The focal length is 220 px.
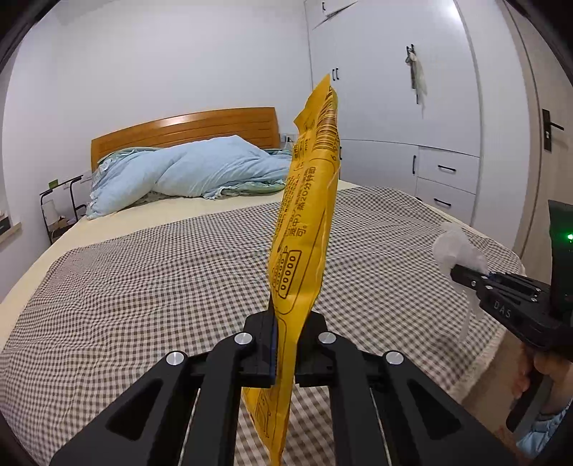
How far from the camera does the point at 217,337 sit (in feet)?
0.94

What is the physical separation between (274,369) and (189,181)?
3.872ft

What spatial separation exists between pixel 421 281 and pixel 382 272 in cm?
8.7

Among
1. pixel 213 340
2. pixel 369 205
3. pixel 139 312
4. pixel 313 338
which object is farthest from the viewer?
pixel 369 205

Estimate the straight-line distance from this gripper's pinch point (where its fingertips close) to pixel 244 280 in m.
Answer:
0.30

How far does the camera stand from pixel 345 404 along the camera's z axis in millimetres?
46

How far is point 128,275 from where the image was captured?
0.43 metres

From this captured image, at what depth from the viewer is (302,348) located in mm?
77

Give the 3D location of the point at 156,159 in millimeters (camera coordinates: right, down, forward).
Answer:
(-787, -507, 1141)

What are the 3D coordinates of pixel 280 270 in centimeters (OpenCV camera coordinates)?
(-0.1, 1.2, 9.1)

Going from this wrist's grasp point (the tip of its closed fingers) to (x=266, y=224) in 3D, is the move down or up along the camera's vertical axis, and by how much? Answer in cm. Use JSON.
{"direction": "up", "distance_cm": 8.7}

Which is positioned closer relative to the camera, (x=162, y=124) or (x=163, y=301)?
(x=163, y=301)

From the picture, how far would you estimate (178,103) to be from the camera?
4.896ft

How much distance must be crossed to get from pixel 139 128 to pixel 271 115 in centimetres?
120.5

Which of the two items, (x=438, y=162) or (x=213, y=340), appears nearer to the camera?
(x=213, y=340)

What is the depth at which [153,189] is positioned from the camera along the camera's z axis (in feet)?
3.86

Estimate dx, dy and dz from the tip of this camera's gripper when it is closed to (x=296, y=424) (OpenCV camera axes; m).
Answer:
(0.014, 0.153, 0.037)

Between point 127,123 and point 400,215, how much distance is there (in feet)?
6.91

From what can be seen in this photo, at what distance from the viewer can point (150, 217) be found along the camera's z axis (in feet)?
2.85

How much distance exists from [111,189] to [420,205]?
1.66m

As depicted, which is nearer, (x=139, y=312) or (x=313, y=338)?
(x=313, y=338)

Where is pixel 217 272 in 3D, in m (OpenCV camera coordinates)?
(-0.138, 0.066, 0.447)

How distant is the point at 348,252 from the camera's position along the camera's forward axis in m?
0.50

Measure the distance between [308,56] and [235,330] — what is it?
8.336ft

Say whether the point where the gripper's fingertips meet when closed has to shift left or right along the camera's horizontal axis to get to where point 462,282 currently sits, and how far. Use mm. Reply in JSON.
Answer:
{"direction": "right", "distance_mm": 175}

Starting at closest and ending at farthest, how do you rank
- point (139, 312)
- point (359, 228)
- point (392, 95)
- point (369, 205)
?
point (139, 312)
point (359, 228)
point (369, 205)
point (392, 95)

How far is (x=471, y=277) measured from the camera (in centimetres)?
15.1
